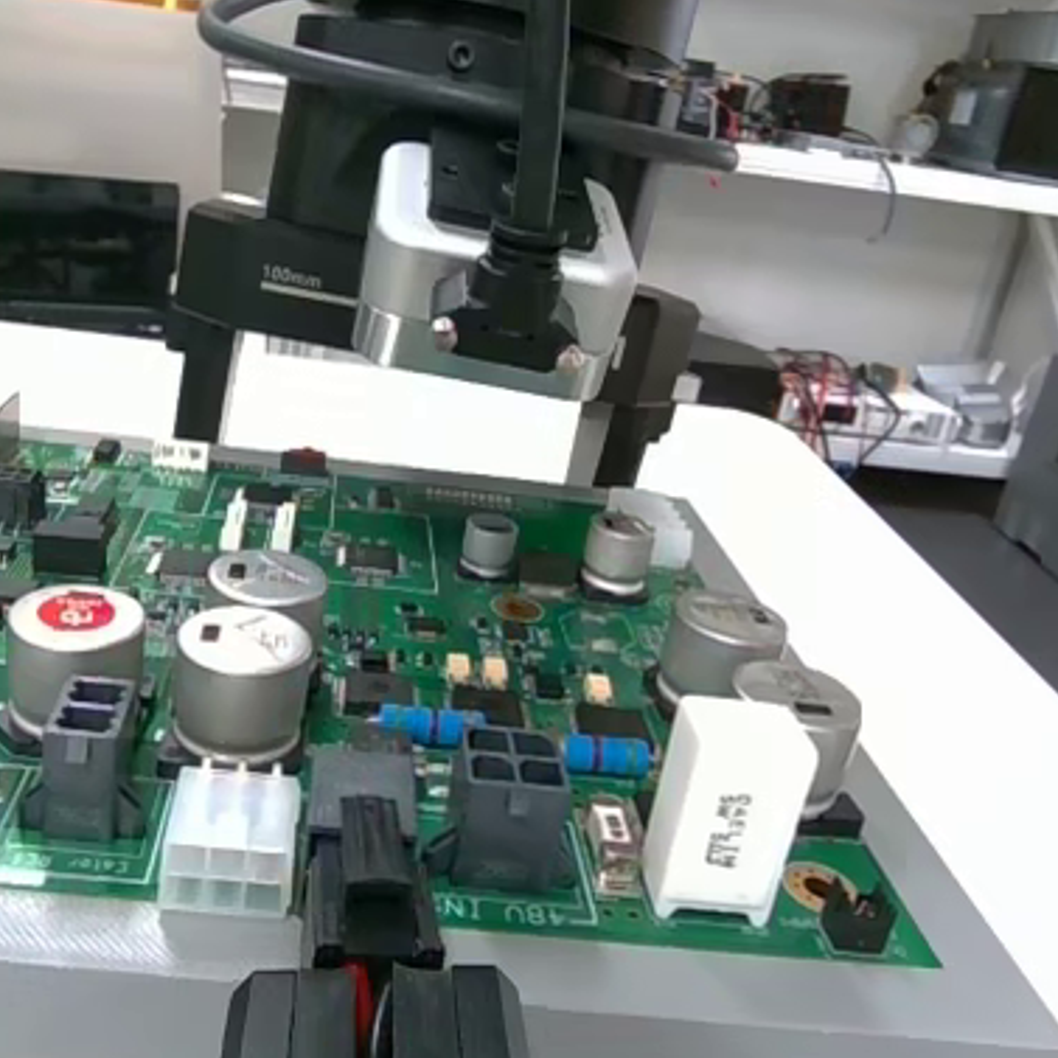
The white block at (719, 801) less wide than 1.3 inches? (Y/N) Y
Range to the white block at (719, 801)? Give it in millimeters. 128 millimeters
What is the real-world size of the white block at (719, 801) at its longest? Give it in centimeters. 2.6 centimeters
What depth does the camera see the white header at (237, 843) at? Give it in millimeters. 123 millimeters
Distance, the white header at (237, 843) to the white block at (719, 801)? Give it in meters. 0.056 meters
